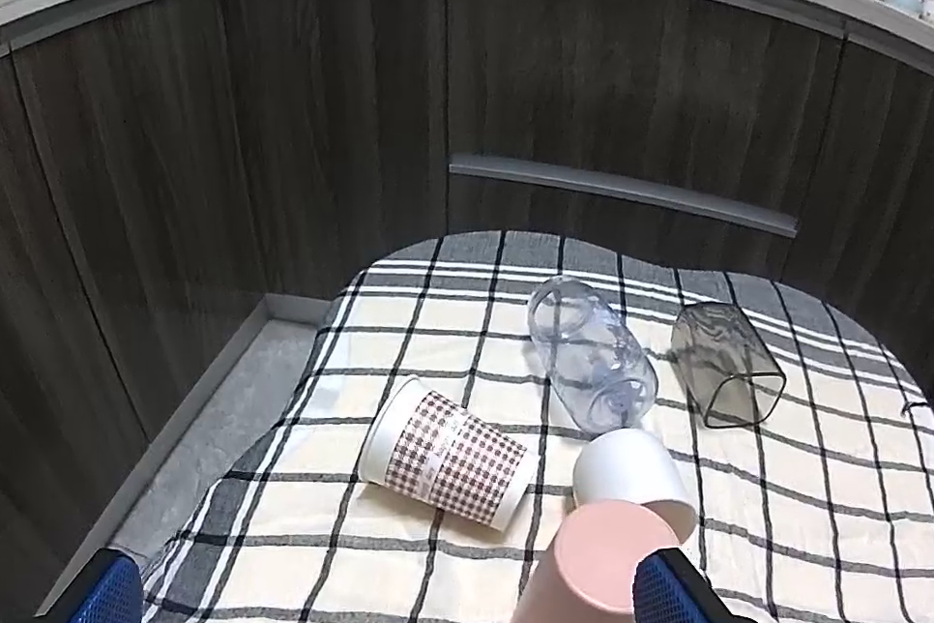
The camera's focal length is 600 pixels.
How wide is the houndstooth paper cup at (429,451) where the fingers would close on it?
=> 0.058 metres
